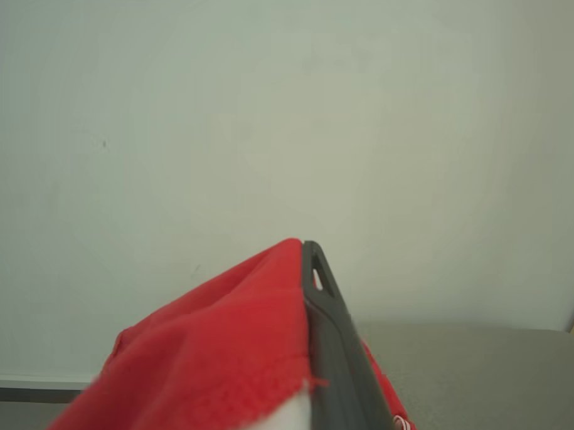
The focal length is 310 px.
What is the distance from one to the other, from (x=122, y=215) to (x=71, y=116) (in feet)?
0.606

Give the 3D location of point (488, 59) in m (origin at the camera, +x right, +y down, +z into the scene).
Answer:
(0.409, -0.317, 0.595)

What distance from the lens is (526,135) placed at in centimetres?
65.0

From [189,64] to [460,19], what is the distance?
512 mm

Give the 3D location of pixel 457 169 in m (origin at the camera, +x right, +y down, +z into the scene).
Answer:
(0.385, -0.104, 0.659)

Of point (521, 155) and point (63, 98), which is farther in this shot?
point (521, 155)

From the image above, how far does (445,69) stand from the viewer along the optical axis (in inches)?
23.39

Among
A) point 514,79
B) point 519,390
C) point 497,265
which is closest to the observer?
point 519,390

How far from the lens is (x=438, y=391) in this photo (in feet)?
1.354

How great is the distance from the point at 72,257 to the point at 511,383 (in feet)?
2.762

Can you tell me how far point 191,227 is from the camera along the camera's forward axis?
24.69 inches

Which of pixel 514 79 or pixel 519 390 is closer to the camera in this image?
pixel 519 390

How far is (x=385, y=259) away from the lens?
0.702 metres

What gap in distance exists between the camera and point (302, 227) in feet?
2.161

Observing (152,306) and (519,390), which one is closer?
(519,390)

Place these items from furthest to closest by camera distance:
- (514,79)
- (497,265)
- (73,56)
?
(497,265) > (514,79) > (73,56)

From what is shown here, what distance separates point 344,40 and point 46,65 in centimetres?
50.3

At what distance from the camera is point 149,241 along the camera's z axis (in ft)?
2.038

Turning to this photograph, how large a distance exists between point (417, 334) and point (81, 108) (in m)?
0.745

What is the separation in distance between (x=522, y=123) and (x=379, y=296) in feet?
1.687

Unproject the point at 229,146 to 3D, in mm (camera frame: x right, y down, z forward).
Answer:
(-109, -130, 598)

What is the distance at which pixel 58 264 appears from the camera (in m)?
0.605

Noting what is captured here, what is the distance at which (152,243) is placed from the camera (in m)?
0.624
